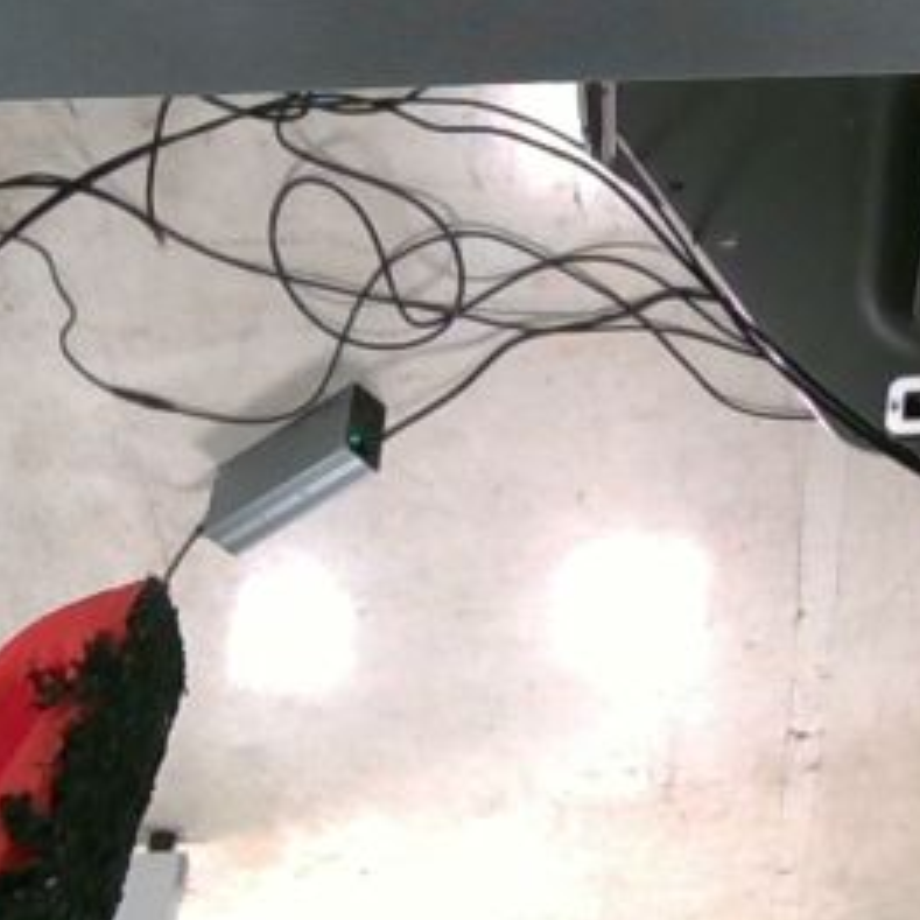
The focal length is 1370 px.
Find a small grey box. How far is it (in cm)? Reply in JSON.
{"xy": [295, 487], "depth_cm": 139.4}
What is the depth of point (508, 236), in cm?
133.5
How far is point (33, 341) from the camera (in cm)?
140.3
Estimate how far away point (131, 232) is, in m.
1.32
